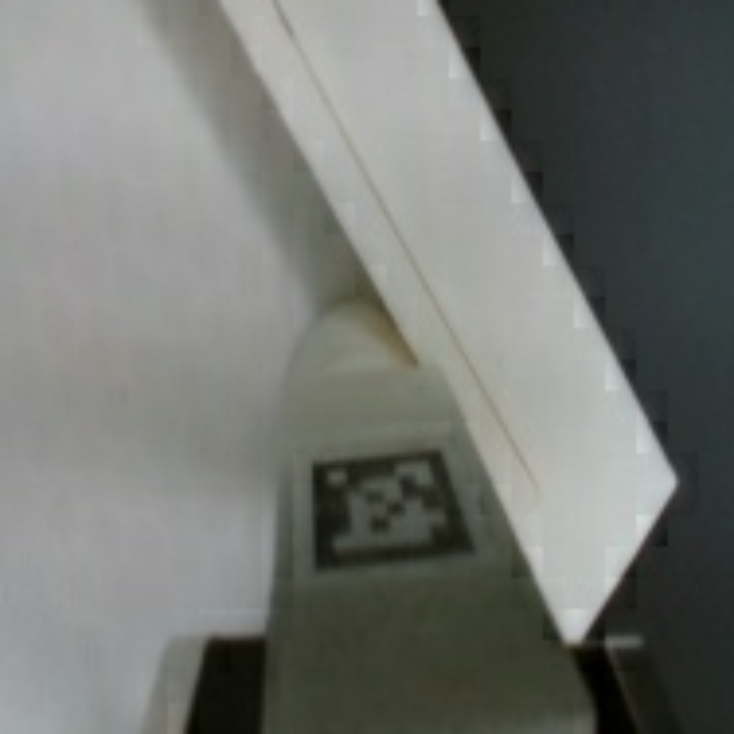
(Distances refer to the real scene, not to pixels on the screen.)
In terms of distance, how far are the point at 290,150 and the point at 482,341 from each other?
4.8cm

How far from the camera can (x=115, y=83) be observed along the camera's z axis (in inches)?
5.09

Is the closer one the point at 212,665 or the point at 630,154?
the point at 212,665

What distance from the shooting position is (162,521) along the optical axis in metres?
0.145

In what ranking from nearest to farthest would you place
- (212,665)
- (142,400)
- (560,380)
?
(212,665) → (560,380) → (142,400)

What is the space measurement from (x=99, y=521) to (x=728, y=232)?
0.499 ft

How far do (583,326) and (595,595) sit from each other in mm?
32

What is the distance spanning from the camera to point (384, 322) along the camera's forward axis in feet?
0.420

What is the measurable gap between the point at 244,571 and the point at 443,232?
0.070 metres

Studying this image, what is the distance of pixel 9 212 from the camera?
132 mm

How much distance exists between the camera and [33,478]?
14.2cm

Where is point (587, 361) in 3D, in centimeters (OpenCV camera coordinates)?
(4.2, -0.1, 11.9)

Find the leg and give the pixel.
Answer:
(388, 509)

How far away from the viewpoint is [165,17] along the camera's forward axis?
12.8 cm

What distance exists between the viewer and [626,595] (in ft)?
0.523

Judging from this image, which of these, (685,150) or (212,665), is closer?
(212,665)

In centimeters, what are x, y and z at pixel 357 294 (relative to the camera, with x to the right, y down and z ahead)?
(-0.2, -0.9, 13.9)

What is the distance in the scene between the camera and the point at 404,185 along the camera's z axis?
11.1 centimetres
